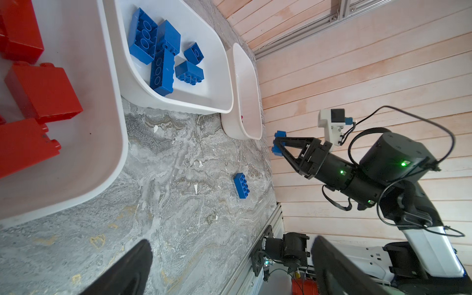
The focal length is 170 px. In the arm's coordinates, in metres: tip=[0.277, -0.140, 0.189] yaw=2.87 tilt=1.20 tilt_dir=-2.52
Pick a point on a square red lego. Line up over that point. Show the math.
Square red lego: pixel (41, 90)
Spot straight below the gripper: (91, 233)
Offset right in the picture ≈ -0.075 m
Offset up in the picture ≈ 0.110 m
Picture right, in the arm's axes = (cos(yaw), sin(yaw)) = (cos(2.87), sin(2.87)) = (-0.963, 0.268)
Picture up, in the arm's axes = (-sin(yaw), cos(yaw)) = (-0.268, -0.963)
Move = offset right × picture right + offset up × picture up = -0.075 × (-0.963, 0.268) + 0.110 × (-0.268, -0.963) = (0.043, -0.126) m
New position = tip + move = (0.277, -0.140) + (0.043, -0.126) = (0.320, -0.266) m
Distance to move = √(0.043² + (-0.126)²) = 0.133 m
Lined up already (within 0.02 m)? 0.133 ≥ 0.02, so no
